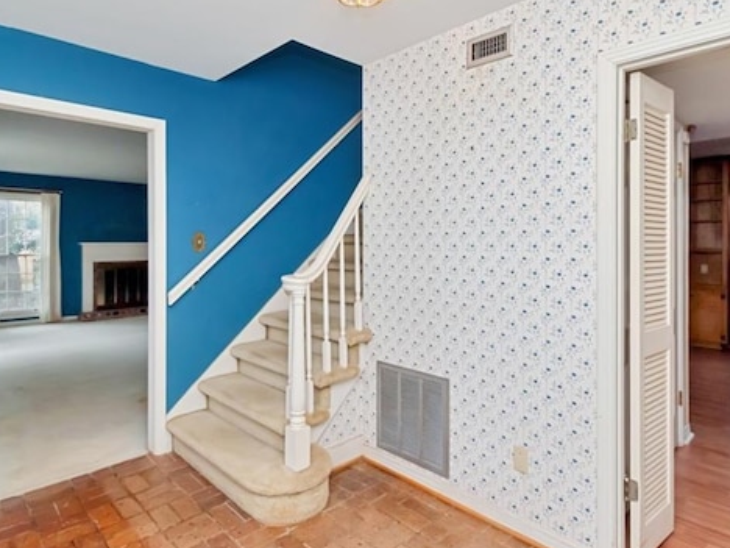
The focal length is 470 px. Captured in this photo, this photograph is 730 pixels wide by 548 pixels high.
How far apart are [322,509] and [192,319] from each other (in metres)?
1.51

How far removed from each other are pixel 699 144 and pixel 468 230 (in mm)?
4698

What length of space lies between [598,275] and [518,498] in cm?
111

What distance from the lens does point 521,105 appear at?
2.11 m

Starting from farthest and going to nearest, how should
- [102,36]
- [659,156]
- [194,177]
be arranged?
1. [194,177]
2. [102,36]
3. [659,156]

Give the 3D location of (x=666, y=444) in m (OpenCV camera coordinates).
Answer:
(1.40, 0.79, 2.18)

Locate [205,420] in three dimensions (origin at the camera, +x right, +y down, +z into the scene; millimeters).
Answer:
(-1023, 937, 2983)

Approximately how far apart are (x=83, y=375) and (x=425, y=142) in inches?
164

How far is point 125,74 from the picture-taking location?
2739 millimetres

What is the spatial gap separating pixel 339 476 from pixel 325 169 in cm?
248

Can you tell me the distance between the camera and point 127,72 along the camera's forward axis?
9.01 feet

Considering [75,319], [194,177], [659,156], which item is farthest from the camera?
[75,319]

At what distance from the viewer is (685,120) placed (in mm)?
3595

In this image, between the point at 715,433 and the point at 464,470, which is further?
the point at 715,433

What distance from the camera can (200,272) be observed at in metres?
3.11

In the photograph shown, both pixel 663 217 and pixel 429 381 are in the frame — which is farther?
pixel 429 381

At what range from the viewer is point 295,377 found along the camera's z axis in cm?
234

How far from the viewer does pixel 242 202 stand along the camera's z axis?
3.37 metres

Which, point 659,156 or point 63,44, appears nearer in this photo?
point 659,156

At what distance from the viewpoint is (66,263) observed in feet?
26.0

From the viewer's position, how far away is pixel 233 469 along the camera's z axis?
239 cm

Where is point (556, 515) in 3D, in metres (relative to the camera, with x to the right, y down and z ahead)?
(0.84, 1.06, 2.06)

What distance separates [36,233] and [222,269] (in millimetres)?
6342
